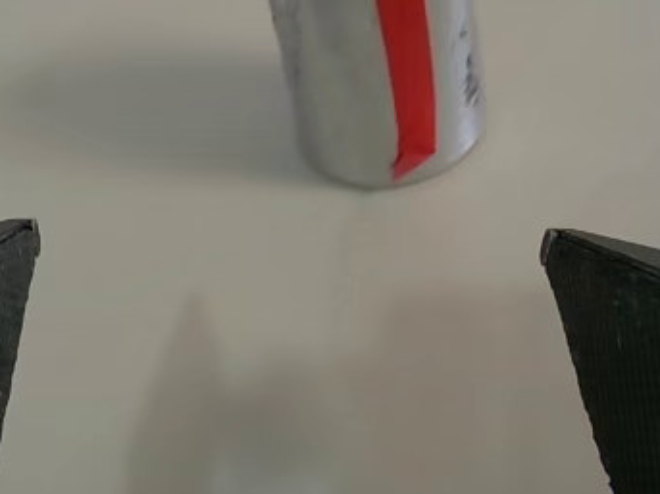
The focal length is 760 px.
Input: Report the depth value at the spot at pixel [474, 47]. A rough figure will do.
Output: 19 cm
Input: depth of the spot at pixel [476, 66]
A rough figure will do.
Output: 19 cm
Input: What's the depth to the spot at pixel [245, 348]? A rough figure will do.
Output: 17 cm
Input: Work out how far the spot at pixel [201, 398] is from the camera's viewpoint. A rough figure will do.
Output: 16 cm
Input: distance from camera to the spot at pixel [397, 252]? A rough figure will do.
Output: 18 cm
